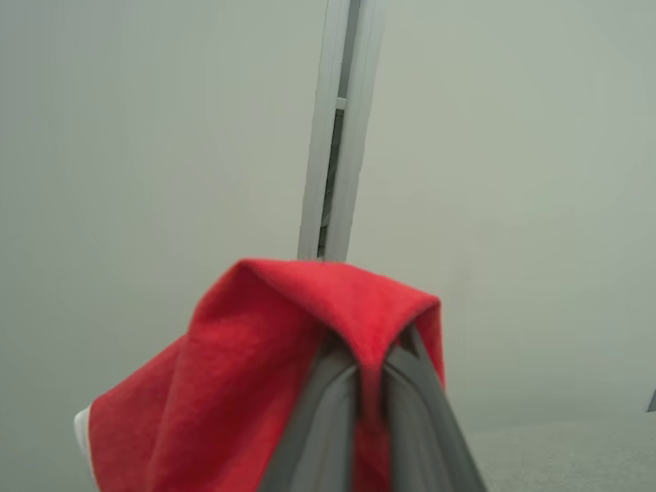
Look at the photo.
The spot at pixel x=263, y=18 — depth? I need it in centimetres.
About 55.7 centimetres from the camera.
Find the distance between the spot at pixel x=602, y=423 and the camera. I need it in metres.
0.546 metres, roughly.
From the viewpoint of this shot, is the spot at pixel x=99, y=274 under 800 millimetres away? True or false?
true
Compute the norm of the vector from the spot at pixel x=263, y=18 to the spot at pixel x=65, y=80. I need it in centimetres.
Around 25.4 centimetres, point to point.
